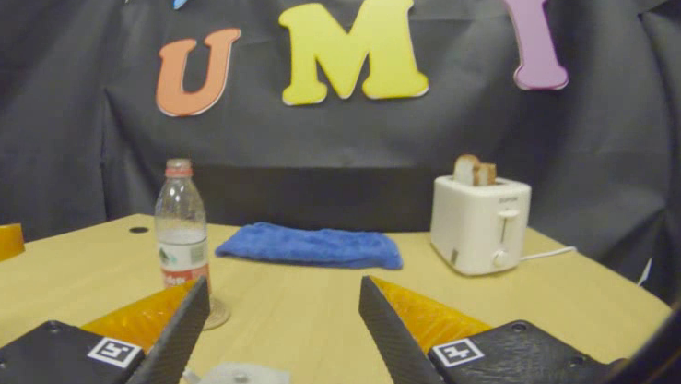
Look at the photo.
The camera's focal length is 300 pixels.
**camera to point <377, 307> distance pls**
13 centimetres

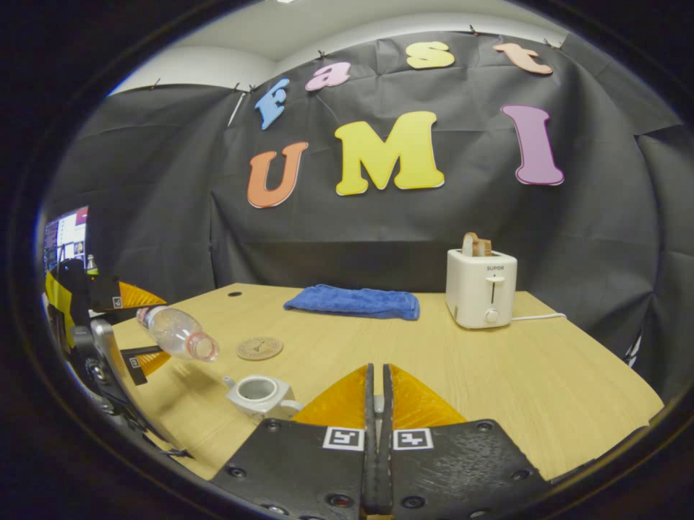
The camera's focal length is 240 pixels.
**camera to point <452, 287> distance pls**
49 centimetres

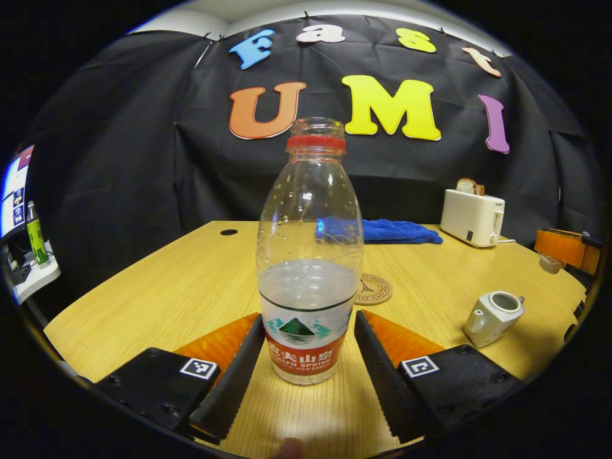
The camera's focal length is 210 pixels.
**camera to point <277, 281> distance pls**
10 centimetres

